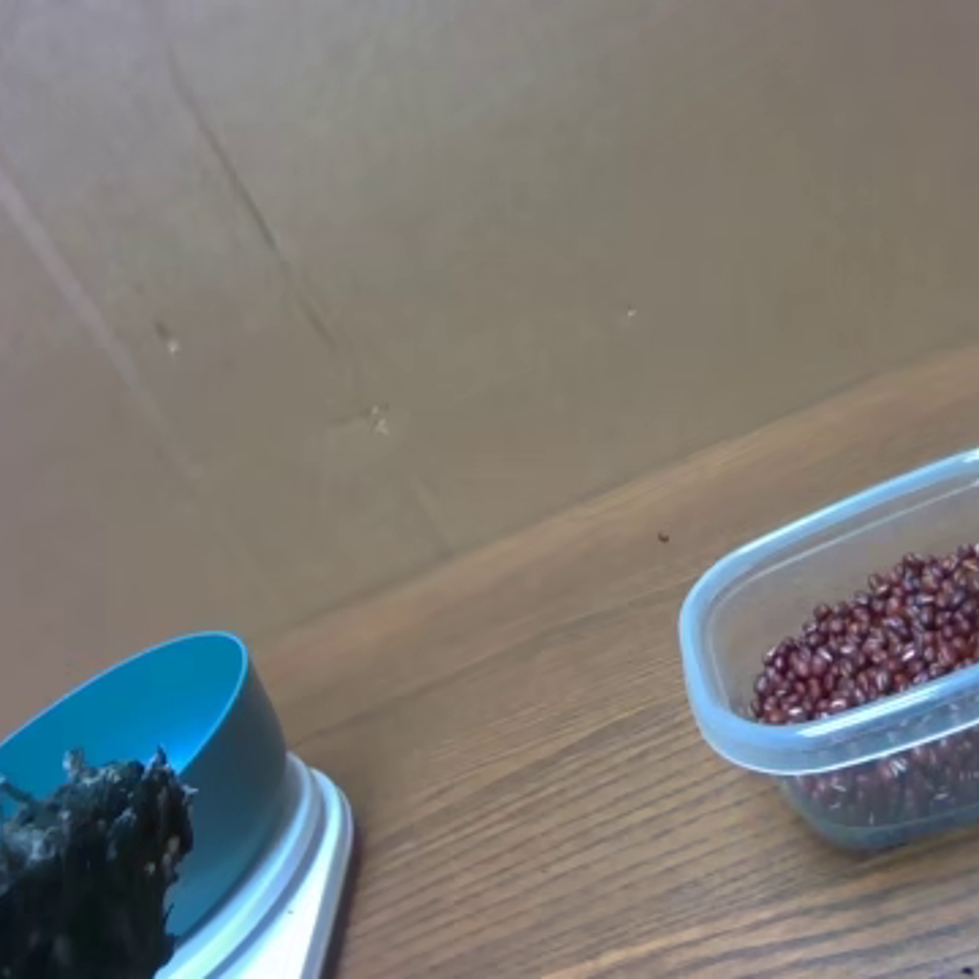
Suppose someone pokes the blue bowl located at column 183, row 702 so it slides left in the picture; does it go away from the centre or toward the centre of the frame?
Away from the centre
After flipping this image so left swaps with right, is the blue bowl located at column 183, row 702 on the left or right?
Right
Is a right pan the correct fix for the white scale located at column 262, row 936 being off-centre?
No
